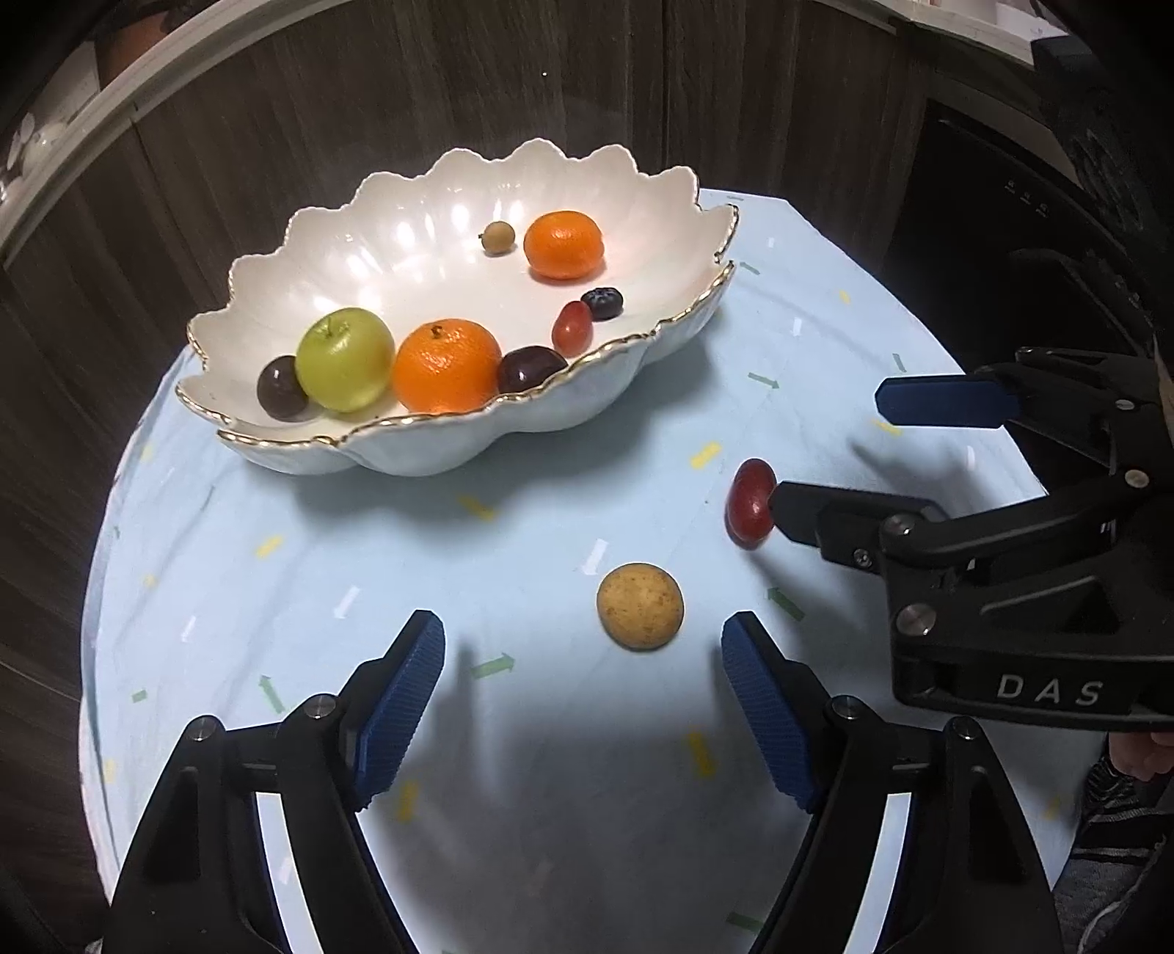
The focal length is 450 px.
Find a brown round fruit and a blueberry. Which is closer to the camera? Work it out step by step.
Brown round fruit: pixel (637, 601), depth ≈ 12.9 cm
Blueberry: pixel (605, 303), depth ≈ 21.3 cm
Comparison: 12.9 < 21.3
Answer: brown round fruit
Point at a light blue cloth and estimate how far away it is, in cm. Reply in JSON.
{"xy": [585, 800], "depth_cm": 11.5}
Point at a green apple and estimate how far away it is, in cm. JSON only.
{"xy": [344, 356], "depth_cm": 16.8}
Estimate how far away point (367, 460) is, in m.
0.126
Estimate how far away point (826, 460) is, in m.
0.173
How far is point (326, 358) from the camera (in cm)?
16.5
